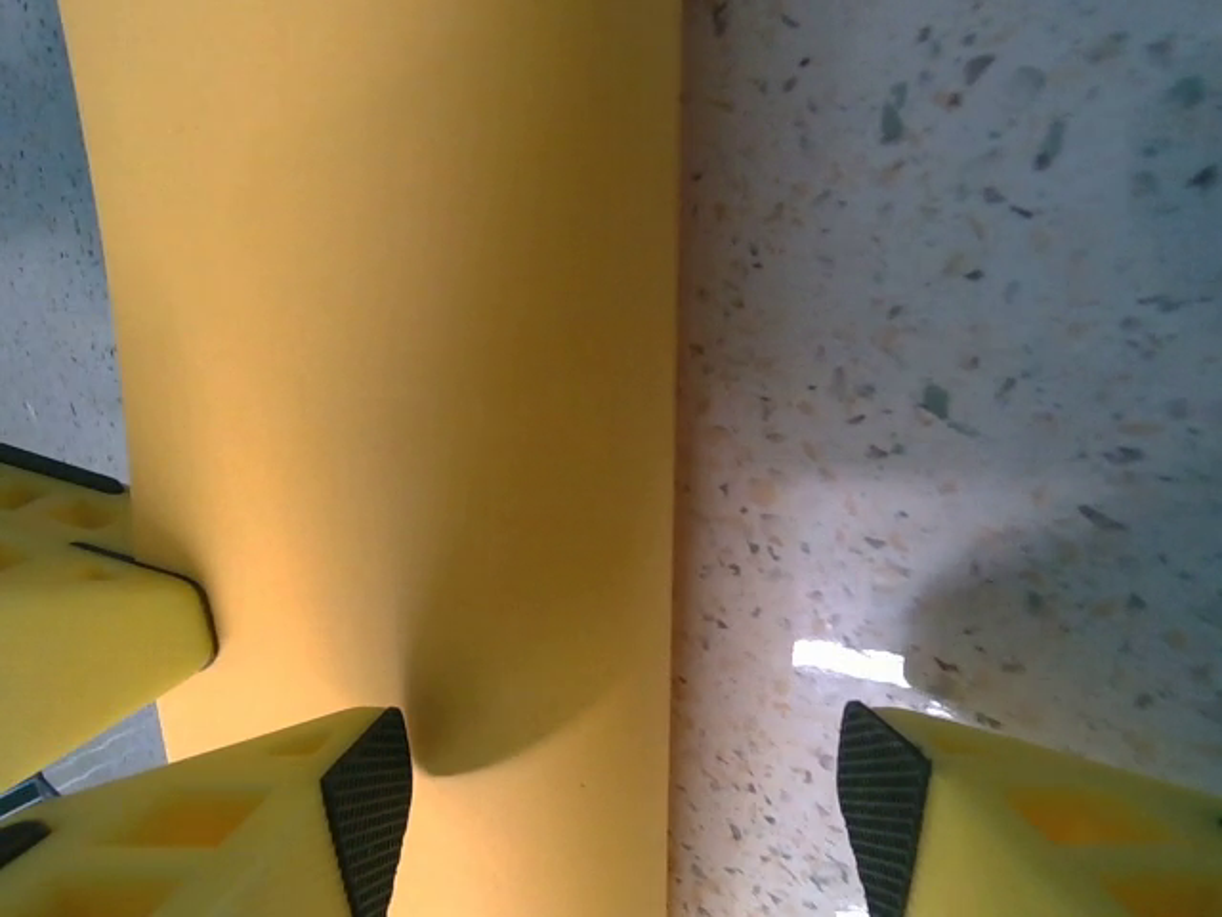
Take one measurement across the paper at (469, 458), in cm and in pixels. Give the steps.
Real span ≈ 7.5 cm
Endpoints: (130, 458), (673, 458)
Span in the image = 673 − 130 = 543 px
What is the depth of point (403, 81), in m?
0.073
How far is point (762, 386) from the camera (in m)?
0.101
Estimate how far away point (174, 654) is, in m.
0.113
